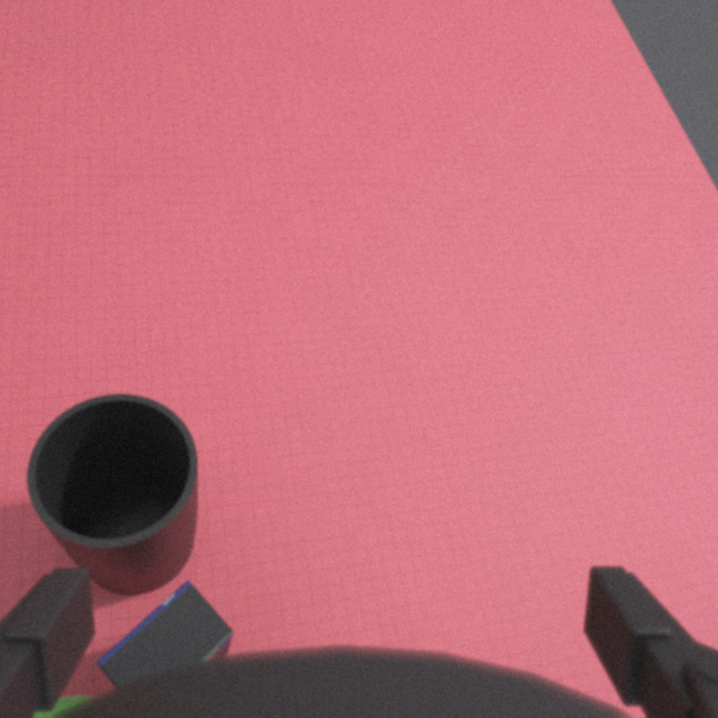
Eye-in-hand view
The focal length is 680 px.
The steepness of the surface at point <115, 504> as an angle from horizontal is 0 degrees.
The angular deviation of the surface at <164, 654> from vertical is 90 degrees.
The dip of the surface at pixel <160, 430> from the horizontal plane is 90 degrees.
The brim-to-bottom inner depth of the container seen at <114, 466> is 10 cm.
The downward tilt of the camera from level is 58 degrees.
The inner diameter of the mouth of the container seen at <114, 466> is 6 cm.
